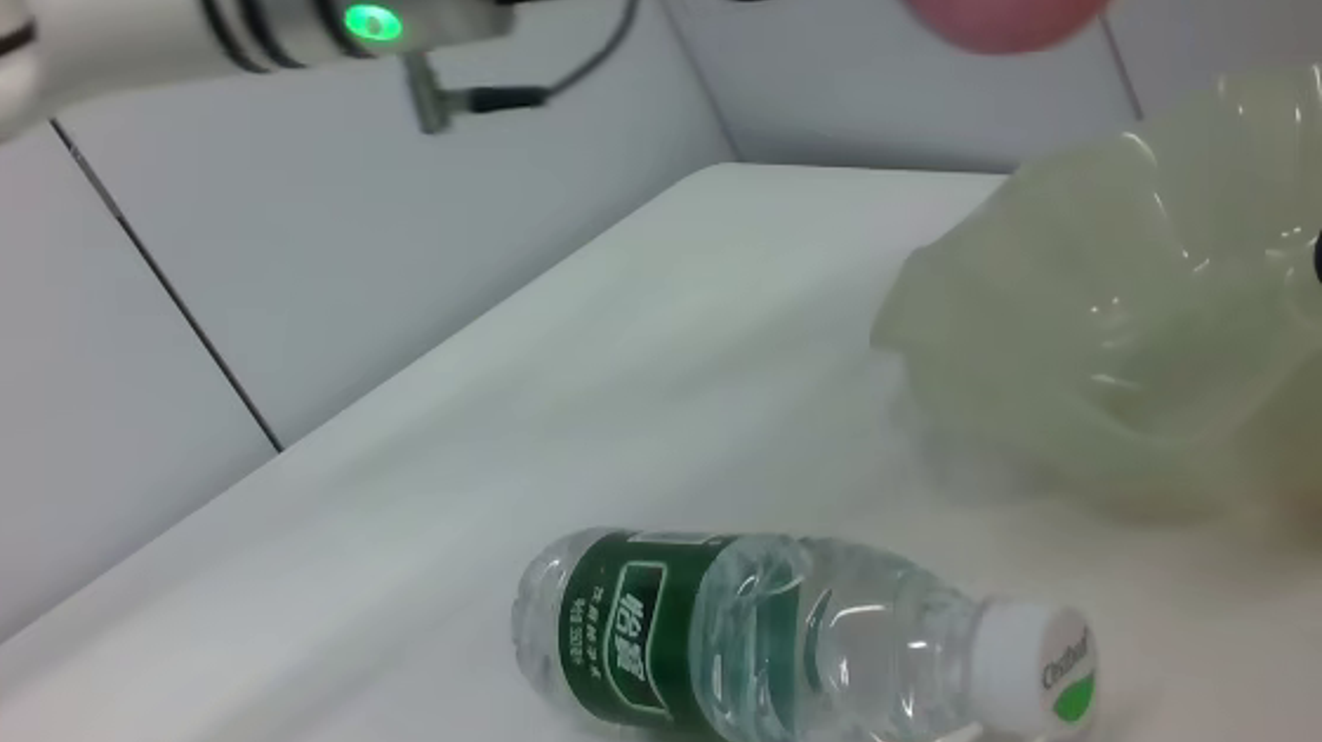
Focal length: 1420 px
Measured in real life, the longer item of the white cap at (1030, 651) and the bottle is the bottle.
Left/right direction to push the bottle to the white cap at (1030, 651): right.
